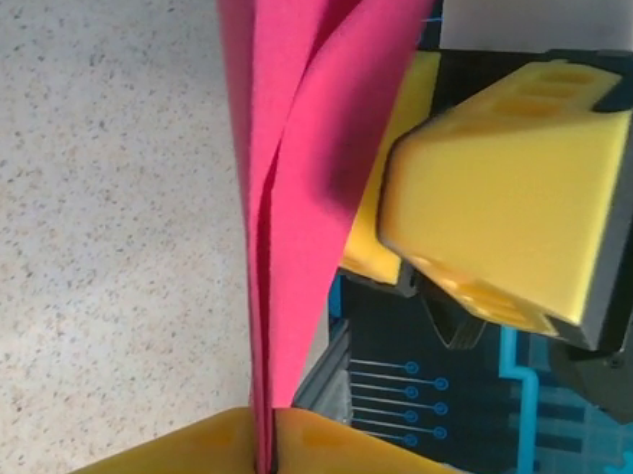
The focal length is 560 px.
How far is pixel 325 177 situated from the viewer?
9.1 centimetres

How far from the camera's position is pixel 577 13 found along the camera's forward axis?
0.146 metres

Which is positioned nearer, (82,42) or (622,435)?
(82,42)

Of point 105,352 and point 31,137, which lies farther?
point 105,352

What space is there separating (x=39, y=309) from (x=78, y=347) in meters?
0.036

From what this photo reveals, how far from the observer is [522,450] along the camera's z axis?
71.0 cm

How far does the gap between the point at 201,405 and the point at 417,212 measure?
34.8 cm

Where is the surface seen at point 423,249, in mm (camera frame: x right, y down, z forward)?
(16, 2, 87)

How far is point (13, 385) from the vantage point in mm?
232

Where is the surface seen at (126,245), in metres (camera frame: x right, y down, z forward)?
(-0.106, 0.005, 0.304)

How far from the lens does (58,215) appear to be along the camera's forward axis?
25.3 cm

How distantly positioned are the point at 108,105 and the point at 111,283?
3.72 inches

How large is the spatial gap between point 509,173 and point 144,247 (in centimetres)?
27.0

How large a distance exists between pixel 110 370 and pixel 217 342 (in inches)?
4.97

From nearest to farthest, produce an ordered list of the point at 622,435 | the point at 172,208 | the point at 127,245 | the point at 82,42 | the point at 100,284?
1. the point at 82,42
2. the point at 100,284
3. the point at 127,245
4. the point at 172,208
5. the point at 622,435

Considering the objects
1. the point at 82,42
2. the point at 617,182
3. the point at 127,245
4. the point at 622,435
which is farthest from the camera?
the point at 622,435

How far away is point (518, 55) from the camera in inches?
5.54

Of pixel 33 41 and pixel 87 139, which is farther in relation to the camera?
pixel 87 139

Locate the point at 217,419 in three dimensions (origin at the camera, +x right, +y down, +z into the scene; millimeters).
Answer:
(-15, 27, 81)

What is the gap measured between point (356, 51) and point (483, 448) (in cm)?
73.3

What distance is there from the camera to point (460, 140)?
0.277ft

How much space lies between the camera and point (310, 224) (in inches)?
3.57

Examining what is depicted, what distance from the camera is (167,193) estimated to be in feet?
1.129
